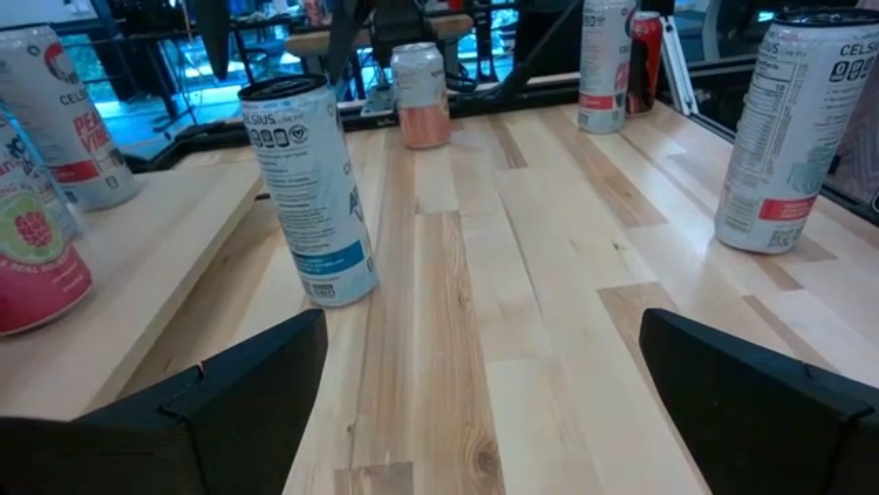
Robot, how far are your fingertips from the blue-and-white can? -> Something like 19.7 centimetres.
